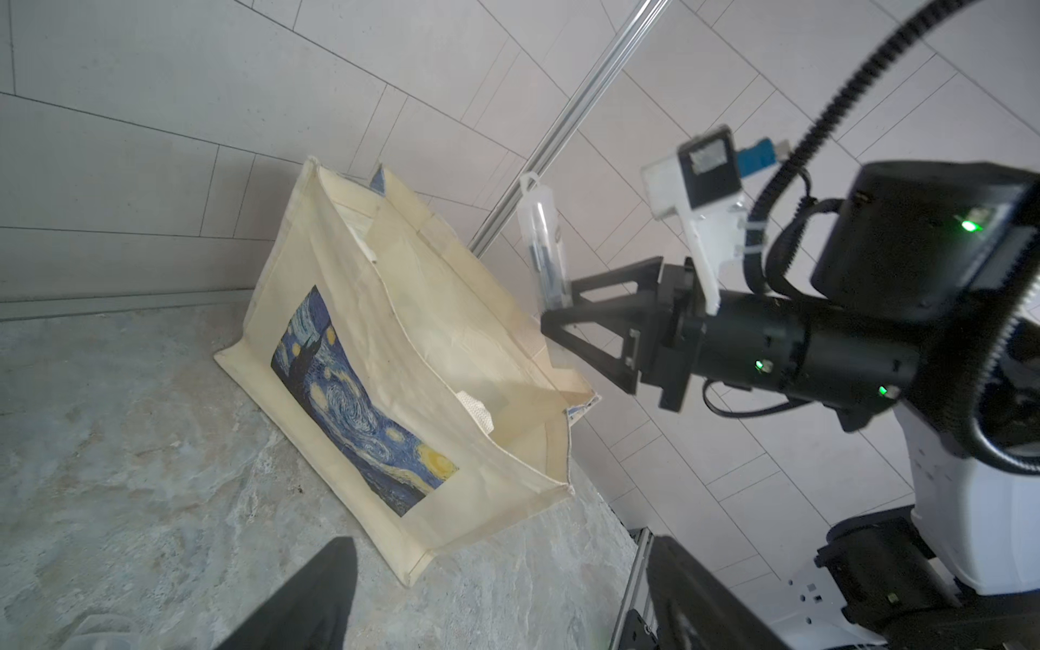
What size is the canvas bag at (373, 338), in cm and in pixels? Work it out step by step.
Real span ≈ 34.8 cm
Edges: (280, 227), (524, 518)
Span in the image = √((524 − 280)² + (518 − 227)²) = 380 px
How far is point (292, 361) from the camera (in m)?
0.391
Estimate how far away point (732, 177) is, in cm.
19.9
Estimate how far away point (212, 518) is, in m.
0.350
